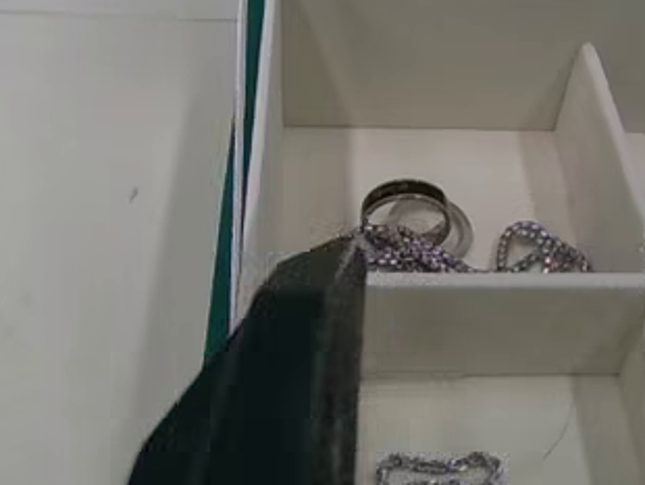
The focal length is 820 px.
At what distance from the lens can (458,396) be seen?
0.17 metres

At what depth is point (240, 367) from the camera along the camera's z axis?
0.07 metres

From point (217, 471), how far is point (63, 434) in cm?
12.9

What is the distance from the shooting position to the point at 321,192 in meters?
0.21

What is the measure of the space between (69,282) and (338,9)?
0.09 m

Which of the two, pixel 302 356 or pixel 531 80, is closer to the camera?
pixel 302 356

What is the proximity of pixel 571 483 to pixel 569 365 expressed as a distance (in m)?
0.02

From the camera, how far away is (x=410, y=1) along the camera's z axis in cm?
19.4

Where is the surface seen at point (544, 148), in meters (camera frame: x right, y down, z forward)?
(0.060, -0.025, 0.217)

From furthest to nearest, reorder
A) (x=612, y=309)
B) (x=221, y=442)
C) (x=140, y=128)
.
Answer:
(x=140, y=128) → (x=612, y=309) → (x=221, y=442)

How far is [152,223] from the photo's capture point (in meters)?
0.22

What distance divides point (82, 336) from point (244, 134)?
7.1cm

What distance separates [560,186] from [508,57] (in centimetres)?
3.7

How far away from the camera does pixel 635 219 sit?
168 mm

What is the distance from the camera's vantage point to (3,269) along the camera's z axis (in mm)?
211

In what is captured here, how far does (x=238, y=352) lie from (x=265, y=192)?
7.8 cm

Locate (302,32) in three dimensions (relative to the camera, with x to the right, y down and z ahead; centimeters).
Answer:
(-0.5, -5.1, 19.9)

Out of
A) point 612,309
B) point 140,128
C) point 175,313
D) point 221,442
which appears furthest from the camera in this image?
point 140,128

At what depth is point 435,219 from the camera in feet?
0.66

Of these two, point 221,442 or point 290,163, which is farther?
point 290,163

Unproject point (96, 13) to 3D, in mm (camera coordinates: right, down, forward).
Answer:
(-74, -76, 280)

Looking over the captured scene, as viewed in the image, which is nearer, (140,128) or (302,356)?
(302,356)

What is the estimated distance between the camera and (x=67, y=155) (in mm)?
237
